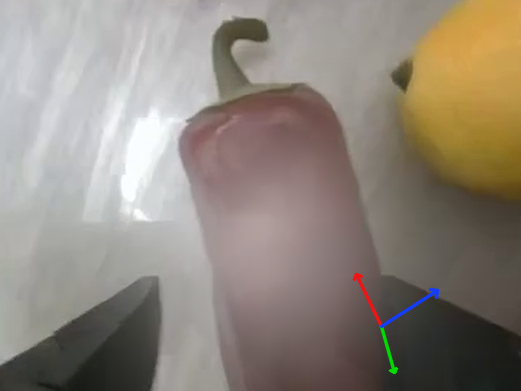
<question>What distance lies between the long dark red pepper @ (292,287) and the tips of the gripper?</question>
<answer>21 millimeters</answer>
